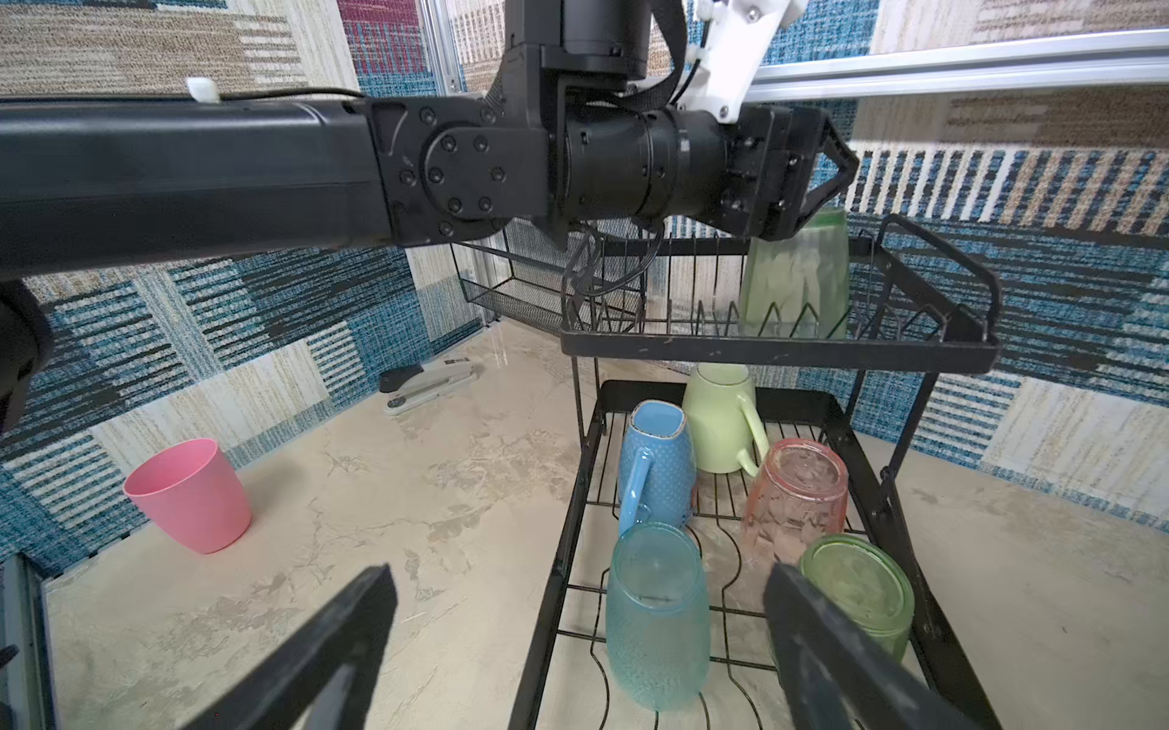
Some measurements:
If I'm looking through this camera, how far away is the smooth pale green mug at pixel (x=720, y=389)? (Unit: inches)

Maybe 17.2 in.

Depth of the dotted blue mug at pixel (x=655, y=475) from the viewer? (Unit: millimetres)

The dotted blue mug at pixel (x=655, y=475) sits about 382 mm away.

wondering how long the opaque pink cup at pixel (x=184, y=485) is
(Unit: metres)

I'd put the opaque pink cup at pixel (x=184, y=485) at 0.121 m.

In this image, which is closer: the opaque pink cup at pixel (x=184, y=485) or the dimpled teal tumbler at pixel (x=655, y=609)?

The dimpled teal tumbler is closer to the camera.

